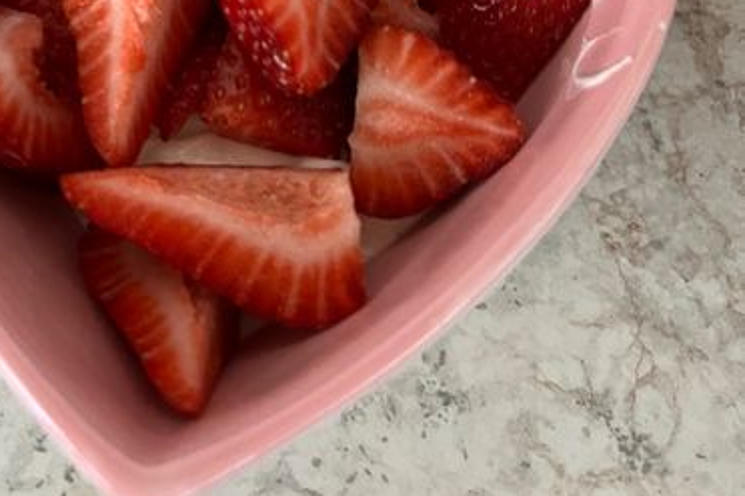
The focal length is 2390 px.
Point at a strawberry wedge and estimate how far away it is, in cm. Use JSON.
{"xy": [239, 233], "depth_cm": 38.2}
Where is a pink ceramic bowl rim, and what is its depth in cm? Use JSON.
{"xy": [415, 327], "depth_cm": 36.9}
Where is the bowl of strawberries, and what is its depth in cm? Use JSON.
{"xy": [235, 23], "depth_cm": 40.0}
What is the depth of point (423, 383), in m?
0.430
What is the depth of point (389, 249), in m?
0.404
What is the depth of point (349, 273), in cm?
38.4
